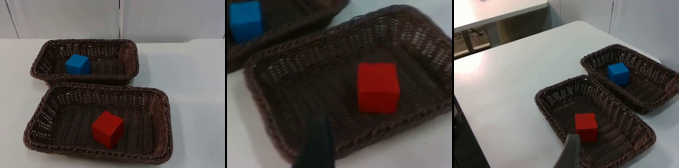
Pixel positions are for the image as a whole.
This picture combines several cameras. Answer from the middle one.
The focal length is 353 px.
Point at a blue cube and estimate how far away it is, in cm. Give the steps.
Position in the image: (245, 19)
Endpoints: (230, 24), (261, 19)
Size in the image = sqrt((261 - 230)^2 + (24 - 19)^2) = 31 px
True size: about 4.9 cm
Distance = focal length * true size / size in the image = 353 * 4.9 / 31 = 55.8 cm
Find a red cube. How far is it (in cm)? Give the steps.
Position in the image: (377, 87)
Endpoints: (378, 62), (378, 113)
Size in the image = 113 - 62 = 51 px
True size: about 6.9 cm
Distance = focal length * true size / size in the image = 353 * 6.9 / 51 = 47.8 cm
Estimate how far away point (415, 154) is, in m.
0.455
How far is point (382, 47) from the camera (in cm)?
57.5
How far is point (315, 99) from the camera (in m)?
0.513
